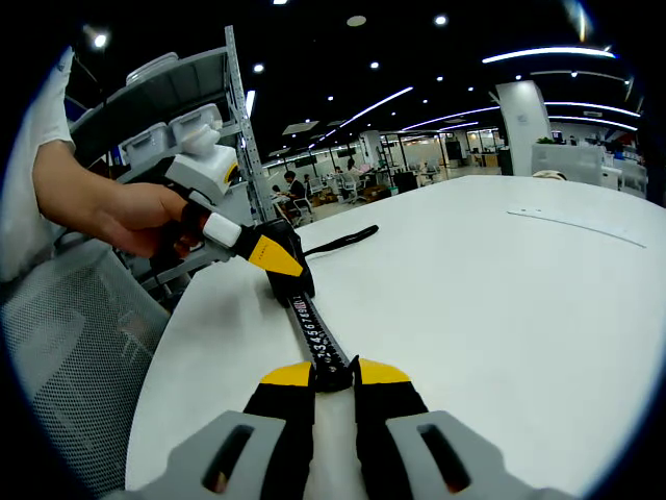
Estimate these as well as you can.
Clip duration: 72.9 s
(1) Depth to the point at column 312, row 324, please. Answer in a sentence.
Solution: The point at column 312, row 324 has a depth from the camera of 0.16 meters.
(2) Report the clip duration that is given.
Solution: 72.9 s
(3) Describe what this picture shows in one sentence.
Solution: A gripper with yellow-tipped jaws holds the end of a tape measure pulled out over a white table, while a person's hand holds another yellow-tipped device at the tape's case, in a large office.
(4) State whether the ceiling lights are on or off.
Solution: switched on
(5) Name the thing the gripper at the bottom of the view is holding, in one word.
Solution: tape
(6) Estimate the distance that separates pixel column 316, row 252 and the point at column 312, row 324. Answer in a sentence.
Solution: distance from pixel column 316, row 252 to the point at column 312, row 324 is roughly 0.21 meters
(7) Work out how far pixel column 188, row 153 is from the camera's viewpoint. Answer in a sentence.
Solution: From the lens, pixel column 188, row 153 is about 0.18 meters away.
